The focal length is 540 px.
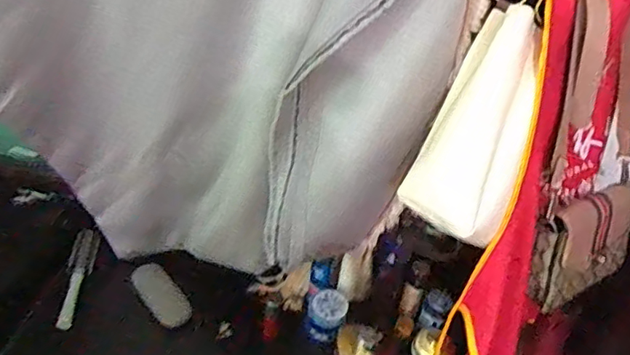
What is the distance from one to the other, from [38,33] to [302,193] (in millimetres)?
484

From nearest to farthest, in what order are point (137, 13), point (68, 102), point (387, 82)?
1. point (387, 82)
2. point (137, 13)
3. point (68, 102)

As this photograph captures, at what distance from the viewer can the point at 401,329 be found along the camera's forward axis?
0.898m

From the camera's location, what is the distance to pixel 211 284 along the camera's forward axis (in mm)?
1035

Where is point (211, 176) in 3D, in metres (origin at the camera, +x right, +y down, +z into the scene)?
(-0.180, -0.002, 0.942)

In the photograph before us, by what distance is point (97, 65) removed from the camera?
2.898ft

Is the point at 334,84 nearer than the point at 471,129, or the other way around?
the point at 471,129

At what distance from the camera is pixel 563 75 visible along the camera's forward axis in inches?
23.99

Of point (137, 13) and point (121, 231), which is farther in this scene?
point (121, 231)

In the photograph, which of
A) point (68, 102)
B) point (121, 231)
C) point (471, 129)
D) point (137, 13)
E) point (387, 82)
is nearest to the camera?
point (471, 129)

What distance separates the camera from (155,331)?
100.3cm

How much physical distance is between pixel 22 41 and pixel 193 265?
48.9 cm

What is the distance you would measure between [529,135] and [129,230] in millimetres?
810

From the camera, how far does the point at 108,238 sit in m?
1.104

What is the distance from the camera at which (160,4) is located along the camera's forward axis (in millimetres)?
805

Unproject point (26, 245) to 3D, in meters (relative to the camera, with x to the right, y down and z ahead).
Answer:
(-0.578, 0.136, 1.085)

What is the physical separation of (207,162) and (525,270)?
1.764 ft

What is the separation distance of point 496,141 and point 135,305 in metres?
0.745

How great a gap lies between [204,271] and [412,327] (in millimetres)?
408

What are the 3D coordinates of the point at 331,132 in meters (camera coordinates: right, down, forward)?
(0.022, -0.059, 0.713)

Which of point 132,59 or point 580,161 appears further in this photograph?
point 132,59

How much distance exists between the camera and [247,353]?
0.974 m

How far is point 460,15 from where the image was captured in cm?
63.2
